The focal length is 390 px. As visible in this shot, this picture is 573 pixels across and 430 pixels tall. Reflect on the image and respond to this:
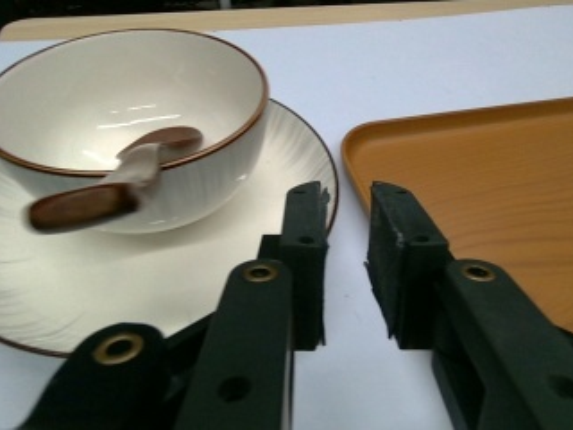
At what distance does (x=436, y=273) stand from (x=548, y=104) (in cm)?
28.8

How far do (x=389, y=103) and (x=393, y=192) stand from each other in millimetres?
221

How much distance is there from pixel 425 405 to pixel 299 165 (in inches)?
5.43

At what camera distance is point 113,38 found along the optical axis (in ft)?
0.666

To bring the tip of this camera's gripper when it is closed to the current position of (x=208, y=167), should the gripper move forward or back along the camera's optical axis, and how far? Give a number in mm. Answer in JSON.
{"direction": "forward", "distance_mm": 38}

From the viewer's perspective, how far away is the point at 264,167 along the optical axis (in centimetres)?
23.7

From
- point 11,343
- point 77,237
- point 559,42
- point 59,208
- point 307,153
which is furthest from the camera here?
point 559,42

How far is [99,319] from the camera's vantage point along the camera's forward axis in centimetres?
17.1

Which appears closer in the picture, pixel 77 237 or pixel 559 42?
pixel 77 237

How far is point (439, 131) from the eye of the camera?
27.0 centimetres

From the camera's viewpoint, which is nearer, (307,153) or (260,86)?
(260,86)

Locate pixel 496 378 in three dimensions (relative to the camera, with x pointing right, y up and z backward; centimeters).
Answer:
(3.0, -2.3, -5.2)

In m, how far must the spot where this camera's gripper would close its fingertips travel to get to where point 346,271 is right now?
0.090

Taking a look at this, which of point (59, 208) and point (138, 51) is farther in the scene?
point (138, 51)

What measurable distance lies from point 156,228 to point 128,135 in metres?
0.076

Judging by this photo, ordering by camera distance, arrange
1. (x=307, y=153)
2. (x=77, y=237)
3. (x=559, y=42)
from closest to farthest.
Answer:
(x=77, y=237)
(x=307, y=153)
(x=559, y=42)

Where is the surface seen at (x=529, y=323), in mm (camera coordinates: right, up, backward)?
(39, -17, -58)

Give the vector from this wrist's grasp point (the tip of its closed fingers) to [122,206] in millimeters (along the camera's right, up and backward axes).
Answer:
(-67, 4, -8)

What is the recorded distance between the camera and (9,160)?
0.461ft

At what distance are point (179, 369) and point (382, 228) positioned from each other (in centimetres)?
5.3

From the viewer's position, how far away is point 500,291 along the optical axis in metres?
0.067

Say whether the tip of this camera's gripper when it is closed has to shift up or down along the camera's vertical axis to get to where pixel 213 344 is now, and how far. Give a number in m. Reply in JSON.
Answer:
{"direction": "down", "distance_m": 0.017}

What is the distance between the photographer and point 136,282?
7.28 inches

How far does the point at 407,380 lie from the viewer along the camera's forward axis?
160 millimetres

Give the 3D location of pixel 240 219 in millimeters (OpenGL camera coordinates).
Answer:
(-24, -2, -212)

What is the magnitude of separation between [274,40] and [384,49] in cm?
10.2

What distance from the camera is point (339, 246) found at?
20.6cm
